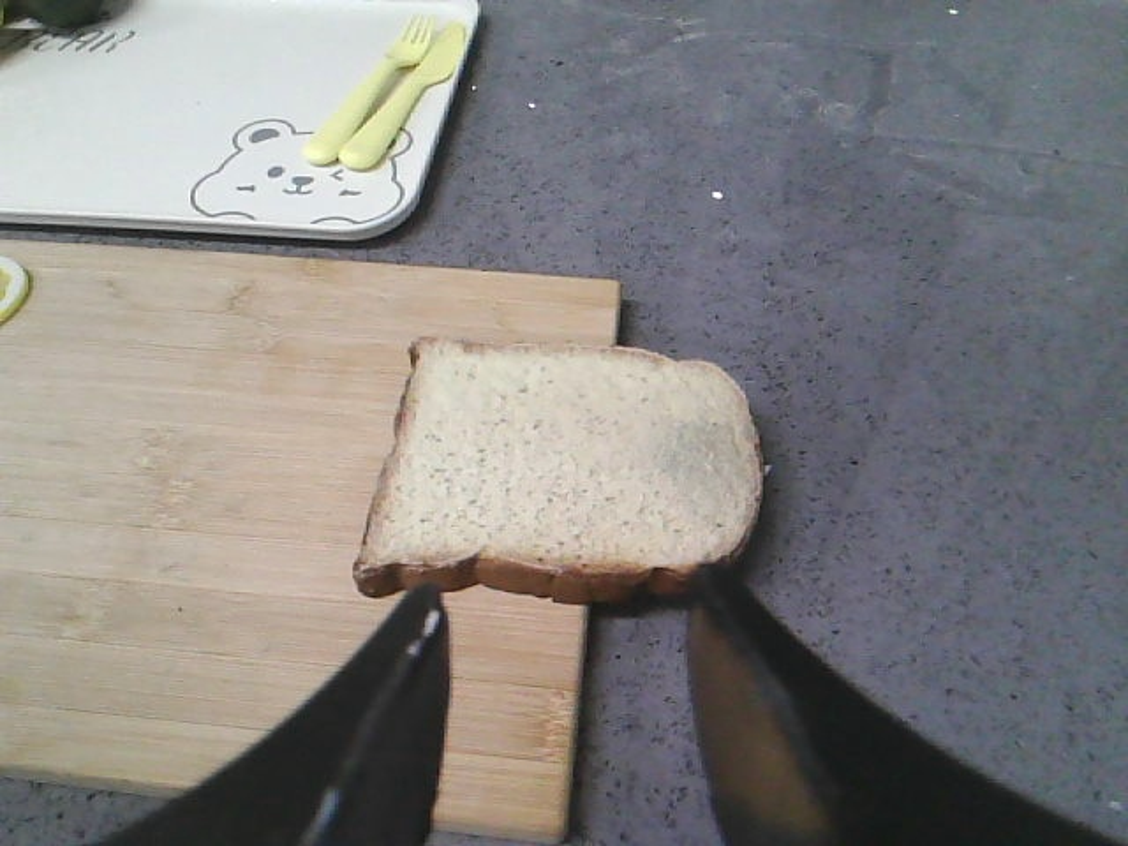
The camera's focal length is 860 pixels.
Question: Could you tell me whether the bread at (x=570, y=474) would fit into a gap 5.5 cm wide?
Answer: No.

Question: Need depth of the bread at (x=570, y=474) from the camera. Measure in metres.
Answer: 0.31 m or so.

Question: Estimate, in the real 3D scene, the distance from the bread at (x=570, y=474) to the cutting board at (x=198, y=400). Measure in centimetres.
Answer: I'd say 16 cm.

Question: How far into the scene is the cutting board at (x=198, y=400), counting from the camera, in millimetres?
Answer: It's about 360 mm away.

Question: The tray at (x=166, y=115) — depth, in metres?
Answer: The tray at (x=166, y=115) sits about 0.53 m away.

